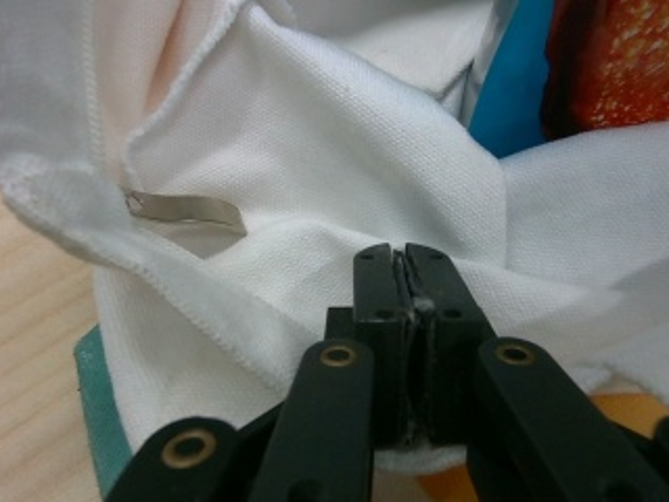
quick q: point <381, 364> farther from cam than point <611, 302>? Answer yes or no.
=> No.
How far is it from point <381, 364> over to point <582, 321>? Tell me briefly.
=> A straight line from point <381, 364> to point <582, 321> would be 5.5 centimetres long.
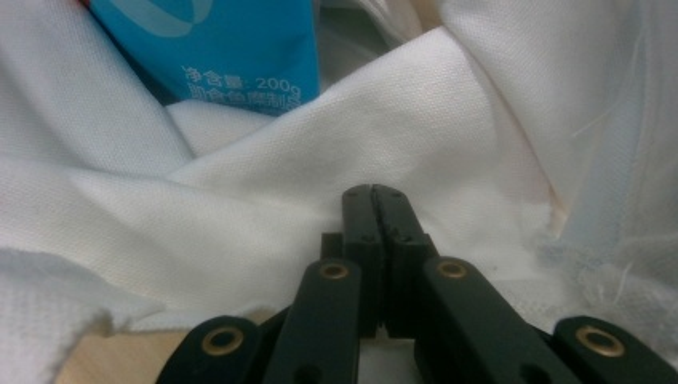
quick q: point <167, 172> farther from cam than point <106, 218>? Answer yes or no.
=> Yes.
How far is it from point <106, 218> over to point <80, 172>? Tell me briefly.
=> A straight line from point <106, 218> to point <80, 172> would be 2.2 centimetres long.
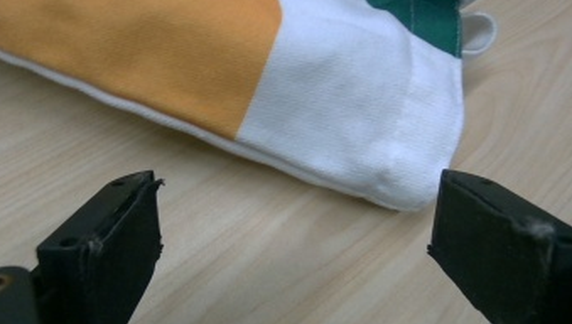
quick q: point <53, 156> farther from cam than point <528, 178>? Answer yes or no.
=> No.
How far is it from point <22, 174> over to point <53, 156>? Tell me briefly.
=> A straight line from point <22, 174> to point <53, 156> would be 1.2 centimetres long.
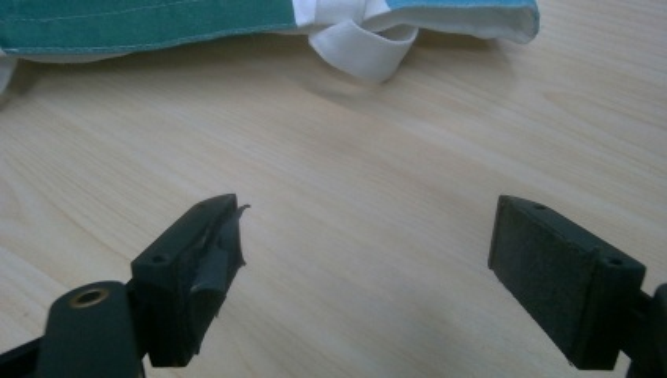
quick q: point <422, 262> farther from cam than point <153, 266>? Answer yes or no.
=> Yes.
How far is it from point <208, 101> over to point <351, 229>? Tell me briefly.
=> A straight line from point <208, 101> to point <351, 229> would be 12.6 centimetres long.
